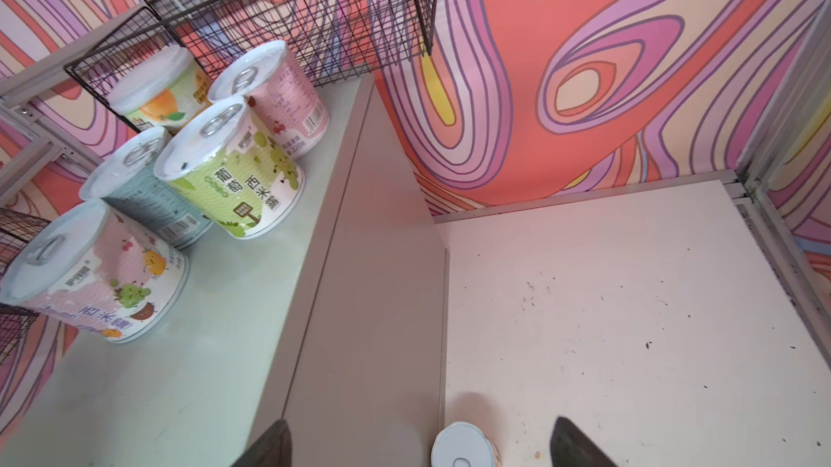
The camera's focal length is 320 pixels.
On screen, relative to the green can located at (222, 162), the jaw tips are lower.
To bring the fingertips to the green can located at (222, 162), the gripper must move 118 mm left, 48 mm up and 142 mm forward.
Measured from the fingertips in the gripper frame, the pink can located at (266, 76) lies 108 mm left, 94 mm up and 208 mm forward.
